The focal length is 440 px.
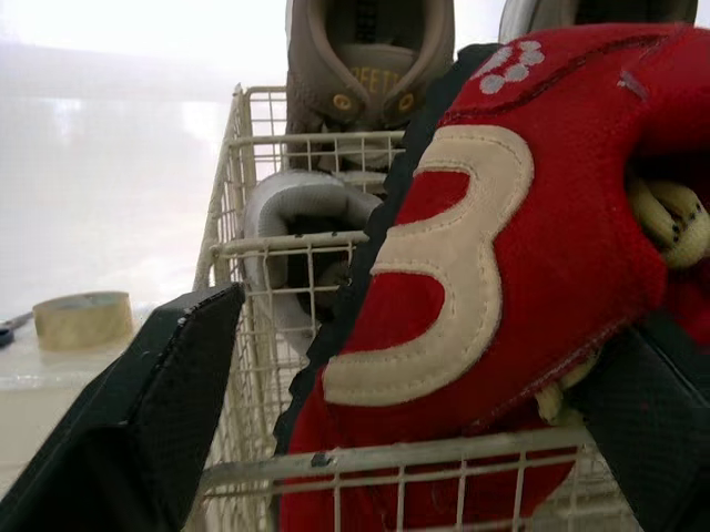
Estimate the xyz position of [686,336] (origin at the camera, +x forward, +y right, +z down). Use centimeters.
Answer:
(6.9, 5.2, 1.1)

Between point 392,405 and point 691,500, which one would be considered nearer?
point 691,500

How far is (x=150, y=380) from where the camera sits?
0.06 m

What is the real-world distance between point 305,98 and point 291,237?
0.10m

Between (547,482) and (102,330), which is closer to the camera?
(547,482)

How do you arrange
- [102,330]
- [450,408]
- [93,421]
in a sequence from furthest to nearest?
[102,330]
[450,408]
[93,421]

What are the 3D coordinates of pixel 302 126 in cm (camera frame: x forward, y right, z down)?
(23.2, -2.9, -7.4)

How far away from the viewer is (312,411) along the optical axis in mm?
105

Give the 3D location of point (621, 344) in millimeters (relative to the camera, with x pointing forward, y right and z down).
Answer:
(75, 46, 14)

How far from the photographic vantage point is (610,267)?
70 millimetres

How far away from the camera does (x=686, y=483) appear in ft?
0.20

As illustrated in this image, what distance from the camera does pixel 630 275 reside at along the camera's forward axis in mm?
68

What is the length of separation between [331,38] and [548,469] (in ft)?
0.66

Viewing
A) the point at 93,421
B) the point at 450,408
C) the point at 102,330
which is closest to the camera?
the point at 93,421

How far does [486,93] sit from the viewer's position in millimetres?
99

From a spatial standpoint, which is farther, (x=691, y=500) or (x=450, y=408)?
(x=450, y=408)

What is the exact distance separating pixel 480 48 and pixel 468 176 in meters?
0.05

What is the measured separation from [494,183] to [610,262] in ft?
0.09

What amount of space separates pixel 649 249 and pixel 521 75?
4.8 cm

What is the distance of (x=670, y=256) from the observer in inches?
3.23

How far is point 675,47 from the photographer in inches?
3.25

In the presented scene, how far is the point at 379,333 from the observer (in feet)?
0.32

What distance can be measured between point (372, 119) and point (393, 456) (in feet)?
0.55
